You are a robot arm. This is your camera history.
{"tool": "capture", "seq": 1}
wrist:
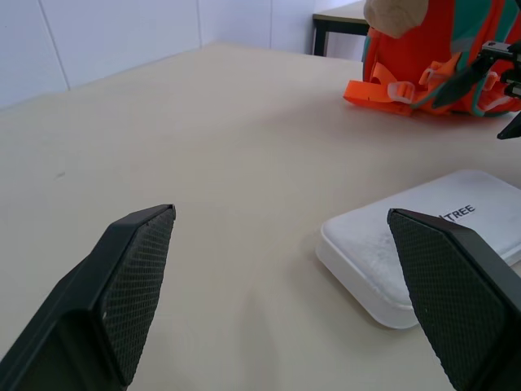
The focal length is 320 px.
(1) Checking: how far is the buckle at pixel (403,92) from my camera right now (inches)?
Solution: 16.4 inches.
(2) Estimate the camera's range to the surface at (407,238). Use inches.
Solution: 3.6 inches.
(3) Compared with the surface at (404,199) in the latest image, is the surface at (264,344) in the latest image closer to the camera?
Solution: Yes.
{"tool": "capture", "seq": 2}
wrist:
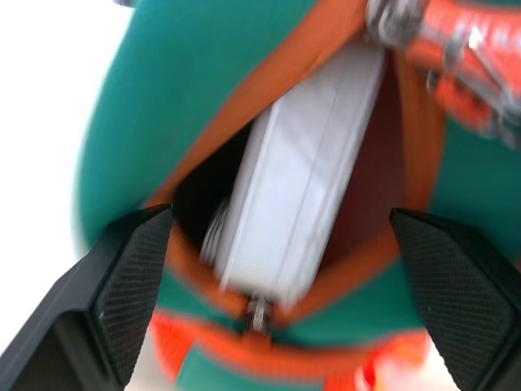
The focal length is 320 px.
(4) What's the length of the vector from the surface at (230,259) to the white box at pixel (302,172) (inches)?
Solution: 1.3 inches.
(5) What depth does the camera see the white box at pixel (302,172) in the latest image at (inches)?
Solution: 3.3 inches.
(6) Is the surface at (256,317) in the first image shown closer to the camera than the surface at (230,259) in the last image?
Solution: No.
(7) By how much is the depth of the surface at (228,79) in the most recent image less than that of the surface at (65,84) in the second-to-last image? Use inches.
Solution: 18.3 inches.
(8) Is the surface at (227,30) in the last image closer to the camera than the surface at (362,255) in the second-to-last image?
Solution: Yes.
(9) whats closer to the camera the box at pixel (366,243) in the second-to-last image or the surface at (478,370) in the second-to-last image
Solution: The surface at (478,370) in the second-to-last image.
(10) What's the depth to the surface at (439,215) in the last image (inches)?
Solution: 3.3 inches.
